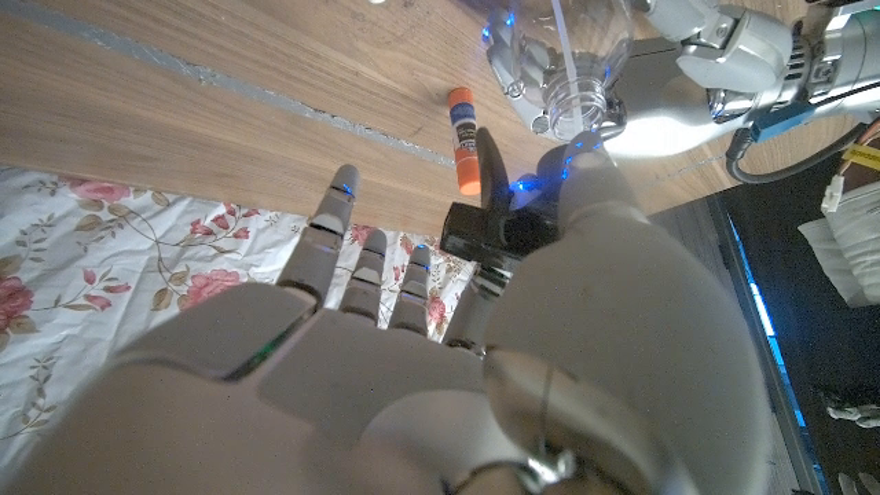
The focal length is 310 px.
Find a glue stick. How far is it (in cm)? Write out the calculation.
Position in the image: (462, 116)
Endpoints: (459, 88), (471, 194)
Apparent span = sqrt((471 - 459)^2 + (194 - 88)^2) = 107 px
Physical span ≈ 10.7 cm
Depth = focal length * physical span / apparent span = 310 * 10.7 / 107 = 31.0 cm
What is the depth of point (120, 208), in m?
0.41
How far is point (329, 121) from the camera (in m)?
0.35
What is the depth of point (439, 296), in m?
0.69
